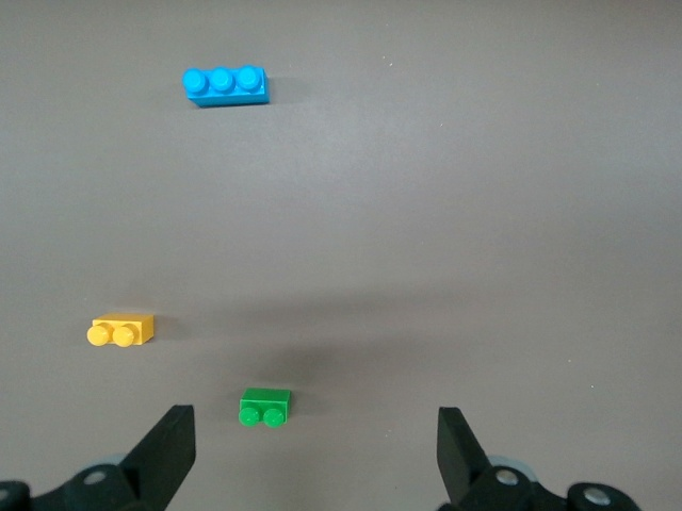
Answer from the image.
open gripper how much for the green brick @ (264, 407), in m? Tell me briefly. The green brick @ (264, 407) is approximately 0.064 metres in width.
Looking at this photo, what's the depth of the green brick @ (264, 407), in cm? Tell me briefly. Seen from the camera, the green brick @ (264, 407) lies at a depth of 54.1 centimetres.
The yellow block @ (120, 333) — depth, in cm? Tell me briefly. The yellow block @ (120, 333) is at a depth of 51.5 centimetres.
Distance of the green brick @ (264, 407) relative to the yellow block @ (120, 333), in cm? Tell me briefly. Measured in 3D, the distance from the yellow block @ (120, 333) to the green brick @ (264, 407) is 20.4 centimetres.
